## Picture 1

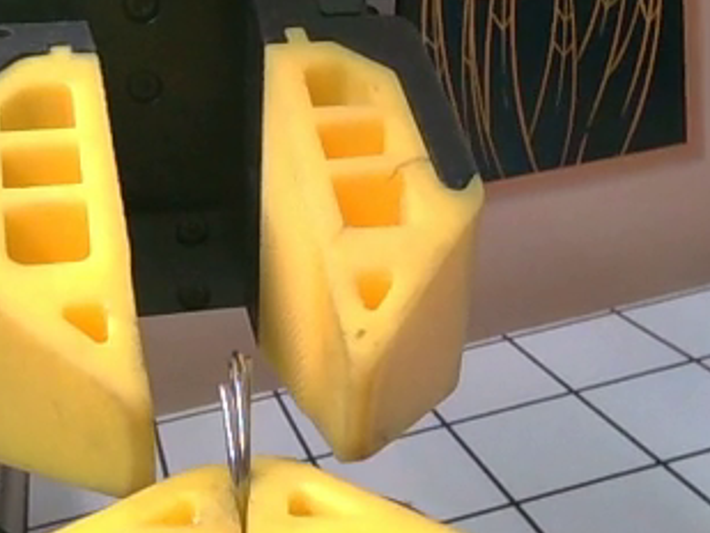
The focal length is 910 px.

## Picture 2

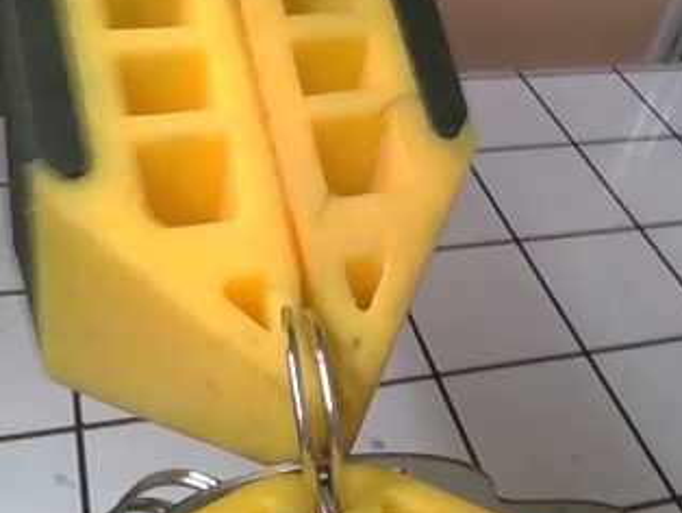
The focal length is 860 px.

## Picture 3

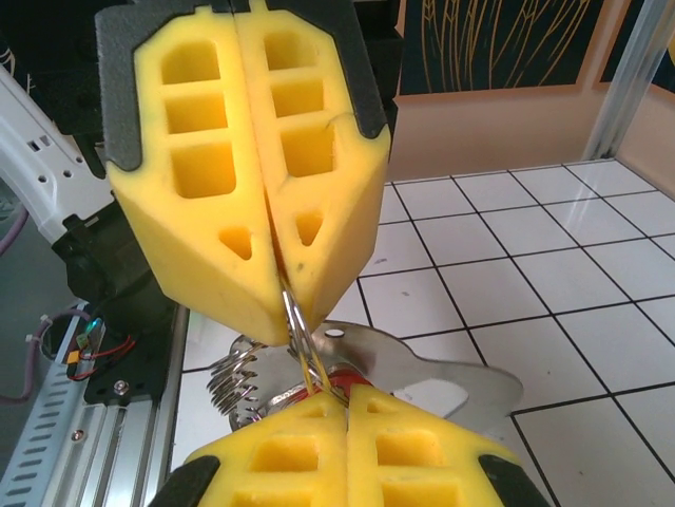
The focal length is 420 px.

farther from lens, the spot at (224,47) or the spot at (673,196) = spot at (673,196)
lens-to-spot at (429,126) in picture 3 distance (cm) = 70
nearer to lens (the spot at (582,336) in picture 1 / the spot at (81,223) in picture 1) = spot at (81,223) in picture 1
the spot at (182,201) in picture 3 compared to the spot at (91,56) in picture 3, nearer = spot at (182,201) in picture 3
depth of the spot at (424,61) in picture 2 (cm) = 11
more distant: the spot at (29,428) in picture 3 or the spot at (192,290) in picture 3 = spot at (29,428) in picture 3
